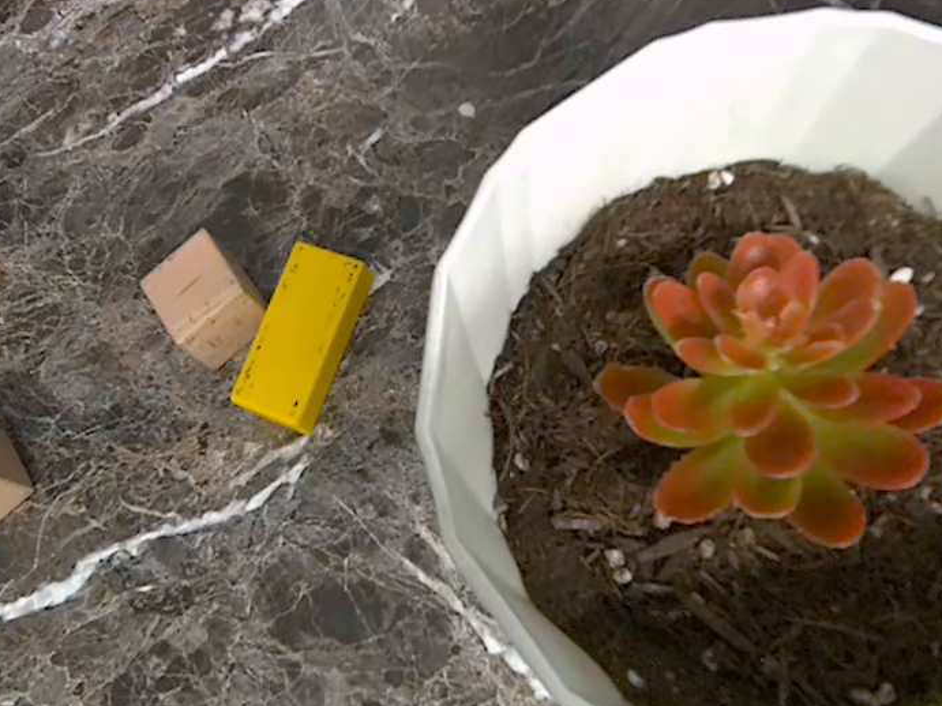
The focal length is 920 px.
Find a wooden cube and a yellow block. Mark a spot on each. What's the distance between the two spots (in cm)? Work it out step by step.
Wooden cube: at (199, 295), depth ~ 31.5 cm
Yellow block: at (327, 282), depth ~ 32.0 cm
Gap across the image ~ 4.4 cm
Depth gap = 32.0 - 31.5 = 0.5 cm
Straight-line distance = sqrt(gap across the image**2 + depth gap**2) = sqrt(4.4**2 + 0.5**2) = 4.4 cm
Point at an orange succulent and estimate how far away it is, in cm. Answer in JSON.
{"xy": [791, 424], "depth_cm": 17.7}
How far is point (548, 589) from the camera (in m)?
0.204
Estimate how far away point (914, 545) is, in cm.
18.6
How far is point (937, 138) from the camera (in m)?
0.190
